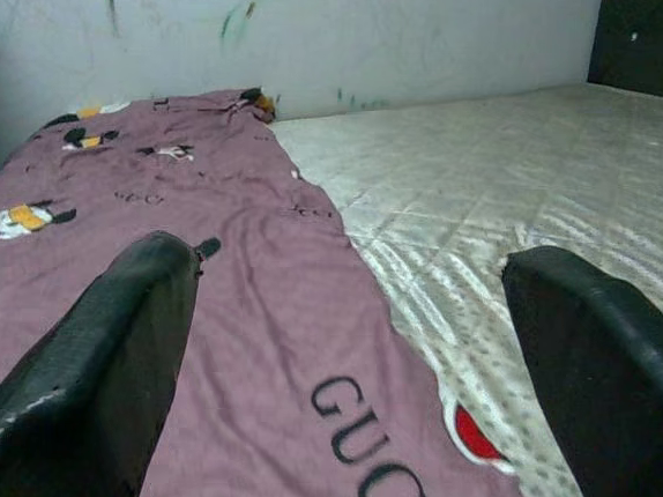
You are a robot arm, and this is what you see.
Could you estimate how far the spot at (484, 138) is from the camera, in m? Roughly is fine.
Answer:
1.11
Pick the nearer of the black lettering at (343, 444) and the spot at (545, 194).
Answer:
black lettering at (343, 444)
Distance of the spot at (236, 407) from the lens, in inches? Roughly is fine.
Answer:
15
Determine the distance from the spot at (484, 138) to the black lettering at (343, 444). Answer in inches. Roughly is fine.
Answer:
37
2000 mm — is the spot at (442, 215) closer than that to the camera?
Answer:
Yes.
